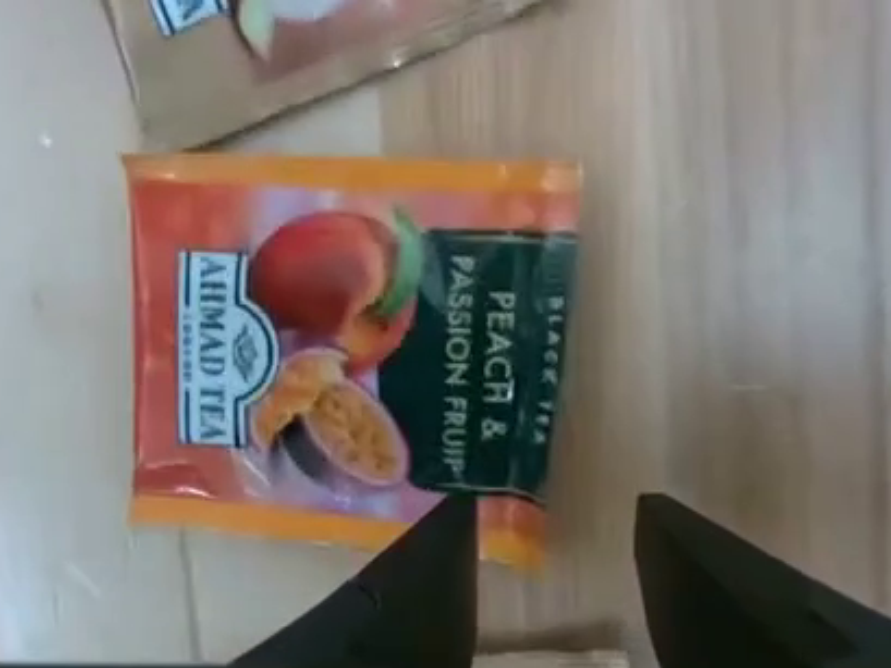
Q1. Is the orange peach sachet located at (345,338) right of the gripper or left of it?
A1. left

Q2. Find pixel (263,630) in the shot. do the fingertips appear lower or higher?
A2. higher

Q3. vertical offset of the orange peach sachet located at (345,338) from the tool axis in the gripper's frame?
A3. 24 mm up

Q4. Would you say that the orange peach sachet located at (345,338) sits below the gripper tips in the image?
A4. no

